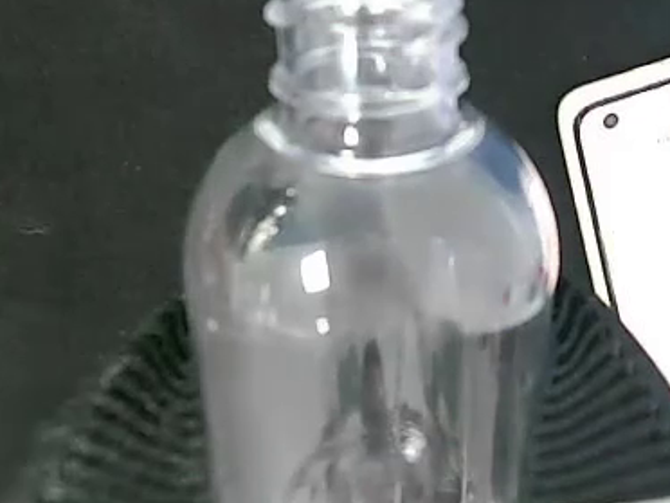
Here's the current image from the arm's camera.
**Distance of the spot at 161,8 from camera < 40cm? Return a boolean.**
true

**Which one is closer up, the spot at 269,462 or the spot at 26,170?**
the spot at 269,462

**Camera distance of the spot at 40,402 in centimetres?**
22.6cm

**When you look at this picture and think about how far things are from the camera, which would you say is nearer, the spot at 634,141 or the spot at 135,493?**
the spot at 135,493

